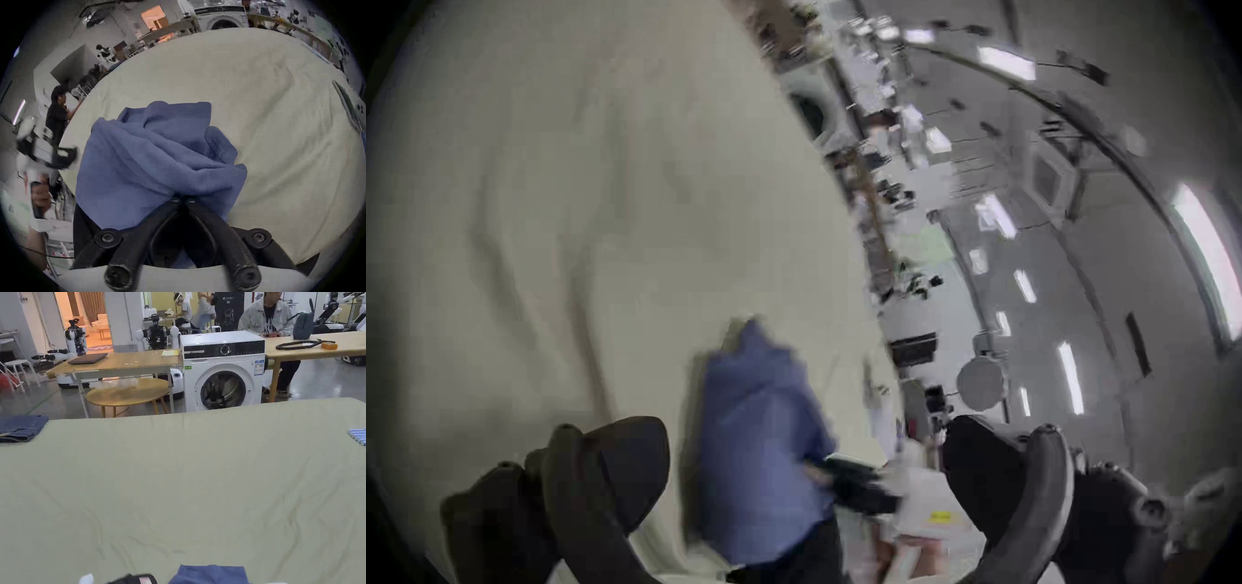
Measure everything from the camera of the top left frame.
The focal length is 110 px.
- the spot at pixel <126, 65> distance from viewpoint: 0.53 m.
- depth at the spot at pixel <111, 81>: 0.45 m.
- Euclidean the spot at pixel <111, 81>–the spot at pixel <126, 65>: 0.21 m.
